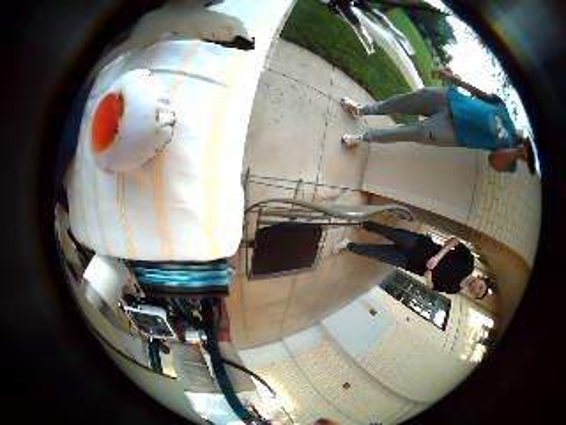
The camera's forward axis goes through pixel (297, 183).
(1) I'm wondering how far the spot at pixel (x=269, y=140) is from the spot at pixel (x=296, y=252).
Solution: 71.2cm.
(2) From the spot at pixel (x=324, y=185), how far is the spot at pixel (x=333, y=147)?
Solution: 34.8cm.
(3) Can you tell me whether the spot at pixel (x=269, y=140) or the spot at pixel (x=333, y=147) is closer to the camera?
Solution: The spot at pixel (x=269, y=140).
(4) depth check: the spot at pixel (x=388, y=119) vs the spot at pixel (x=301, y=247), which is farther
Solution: The spot at pixel (x=388, y=119).
